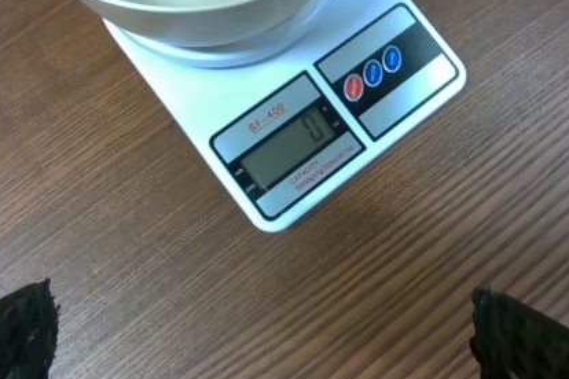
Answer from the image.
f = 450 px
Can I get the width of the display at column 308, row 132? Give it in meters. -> Around 0.02 meters.
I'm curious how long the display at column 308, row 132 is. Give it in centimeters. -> Around 5 centimeters.
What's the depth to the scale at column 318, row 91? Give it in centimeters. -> Around 25 centimeters.
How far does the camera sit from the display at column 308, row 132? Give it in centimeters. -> Around 24 centimeters.
